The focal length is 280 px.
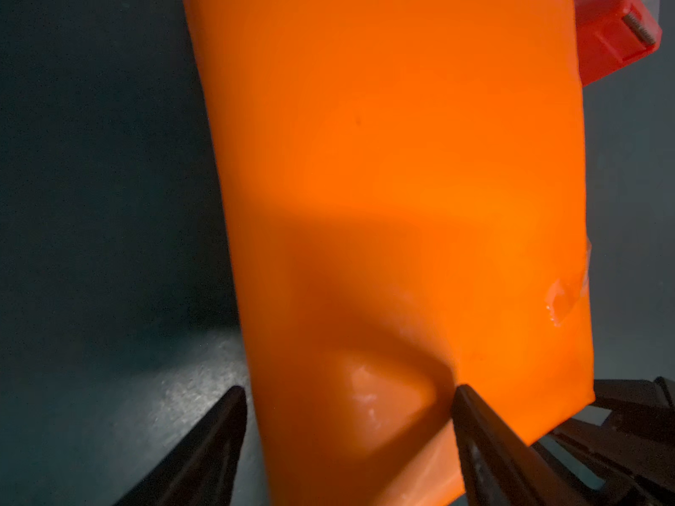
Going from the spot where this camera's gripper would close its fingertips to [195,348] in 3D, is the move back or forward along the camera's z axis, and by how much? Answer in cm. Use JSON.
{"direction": "forward", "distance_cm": 3.6}

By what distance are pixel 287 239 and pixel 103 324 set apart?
0.319 feet

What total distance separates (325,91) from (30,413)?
0.153 m

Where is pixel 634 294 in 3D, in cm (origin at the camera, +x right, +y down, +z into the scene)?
(31.3, 4.1, 28.6)

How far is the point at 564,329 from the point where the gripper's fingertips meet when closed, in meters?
0.092

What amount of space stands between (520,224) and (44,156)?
0.174 meters

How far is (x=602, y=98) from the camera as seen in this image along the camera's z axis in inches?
9.42

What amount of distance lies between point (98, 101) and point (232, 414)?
120 mm

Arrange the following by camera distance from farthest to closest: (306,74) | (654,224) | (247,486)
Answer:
1. (654,224)
2. (247,486)
3. (306,74)

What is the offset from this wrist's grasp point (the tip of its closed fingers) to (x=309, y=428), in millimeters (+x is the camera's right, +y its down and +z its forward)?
(-11, -1, -13)

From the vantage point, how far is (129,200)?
118mm

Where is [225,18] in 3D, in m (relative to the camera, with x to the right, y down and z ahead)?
(-0.027, -0.053, 0.067)

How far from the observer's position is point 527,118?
94 mm

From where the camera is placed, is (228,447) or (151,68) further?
(151,68)

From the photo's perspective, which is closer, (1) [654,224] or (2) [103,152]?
(2) [103,152]

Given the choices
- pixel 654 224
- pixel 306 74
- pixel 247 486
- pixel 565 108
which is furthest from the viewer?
pixel 654 224

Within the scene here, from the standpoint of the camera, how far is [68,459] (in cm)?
11.8

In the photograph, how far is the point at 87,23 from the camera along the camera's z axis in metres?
0.107

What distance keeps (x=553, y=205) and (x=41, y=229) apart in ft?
0.626

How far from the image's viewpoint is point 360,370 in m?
0.082

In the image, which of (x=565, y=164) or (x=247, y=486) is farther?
(x=247, y=486)

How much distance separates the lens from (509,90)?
3.54 inches

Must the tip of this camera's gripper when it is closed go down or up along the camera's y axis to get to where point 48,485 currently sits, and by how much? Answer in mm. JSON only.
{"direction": "down", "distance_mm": 37}

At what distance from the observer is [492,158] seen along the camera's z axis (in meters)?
0.089

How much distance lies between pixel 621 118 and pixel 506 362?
0.303m

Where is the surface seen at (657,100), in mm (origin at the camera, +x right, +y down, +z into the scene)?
(338, -149, 278)

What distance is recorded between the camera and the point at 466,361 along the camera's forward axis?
0.093 metres
